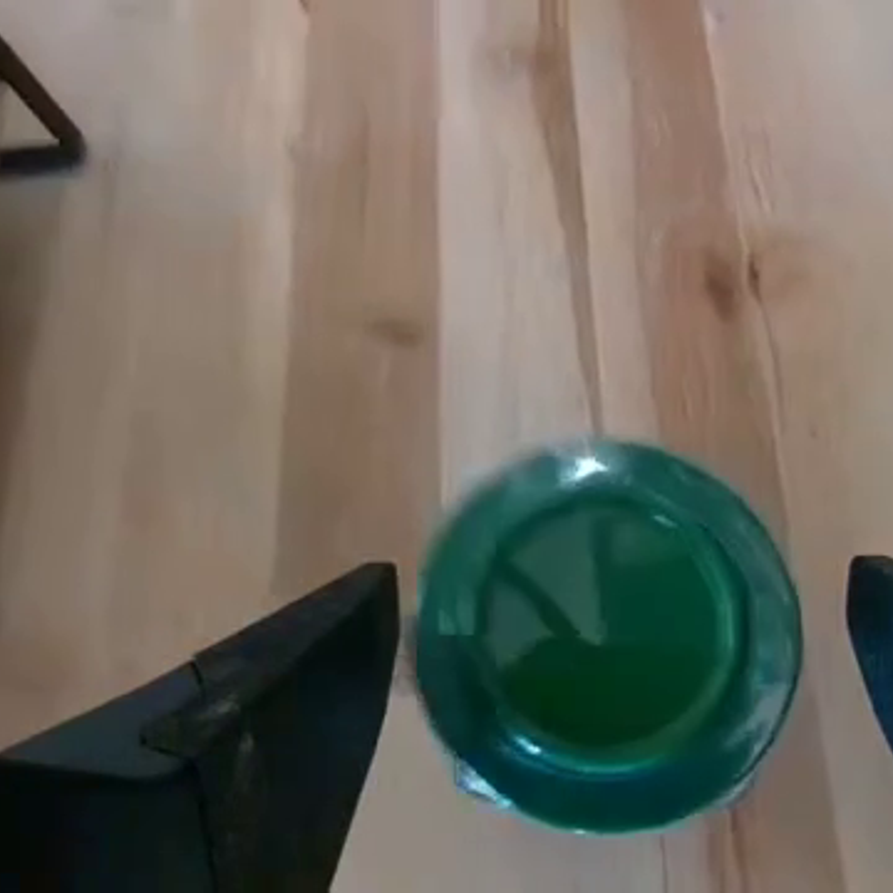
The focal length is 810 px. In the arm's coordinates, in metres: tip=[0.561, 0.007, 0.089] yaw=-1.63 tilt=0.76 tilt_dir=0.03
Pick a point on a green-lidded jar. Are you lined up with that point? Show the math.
Green-lidded jar: pixel (611, 621)
Where the gripper would land, going straight down: (614, 593)
Gap right in the image ≈ -0.001 m
Gap up in the image ≈ -0.007 m
Image right, in the arm's axes = (cos(yaw), sin(yaw)) = (cos(-1.63), sin(-1.63)) = (-0.059, -0.998)
Image up, in the arm's axes = (-sin(yaw), cos(yaw)) = (0.998, -0.059)
Move = gap right · image right + gap up · image up = -0.001 · (-0.059, -0.998) + (-0.007) · (0.998, -0.059) = (-0.007, 0.001) m
Goal = tip + move = (0.561, 0.007) + (-0.007, 0.001) = (0.554, 0.008) m
Distance to move = √((-0.007)² + 0.001²) = 0.007 m
Lined up (within 0.02 m)? 0.007 < 0.02, so yes
